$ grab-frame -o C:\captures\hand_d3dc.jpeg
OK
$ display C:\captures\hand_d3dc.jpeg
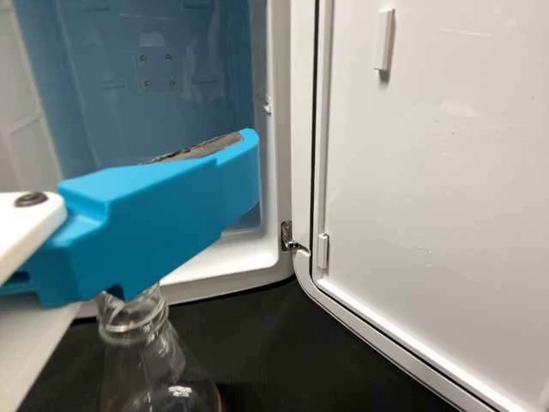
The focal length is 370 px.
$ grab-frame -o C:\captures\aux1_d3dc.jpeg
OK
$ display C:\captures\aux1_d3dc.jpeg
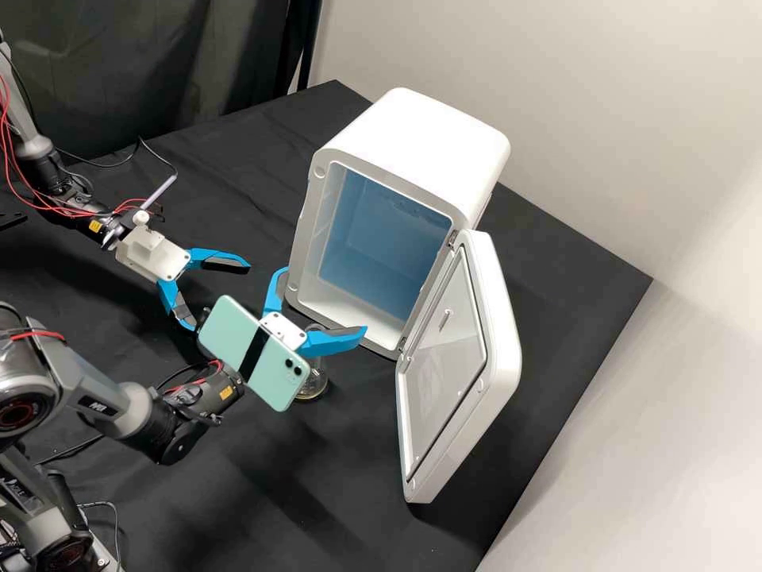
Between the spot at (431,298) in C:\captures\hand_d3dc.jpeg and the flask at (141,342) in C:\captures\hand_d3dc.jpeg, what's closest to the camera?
The flask at (141,342) in C:\captures\hand_d3dc.jpeg
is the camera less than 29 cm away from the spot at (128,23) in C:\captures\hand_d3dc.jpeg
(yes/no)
No
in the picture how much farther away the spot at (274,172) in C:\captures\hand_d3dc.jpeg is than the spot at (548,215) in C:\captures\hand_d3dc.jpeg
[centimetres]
16.6 cm
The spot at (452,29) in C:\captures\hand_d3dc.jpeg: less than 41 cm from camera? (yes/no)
Yes
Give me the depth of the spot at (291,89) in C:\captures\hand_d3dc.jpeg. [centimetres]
31.1 cm
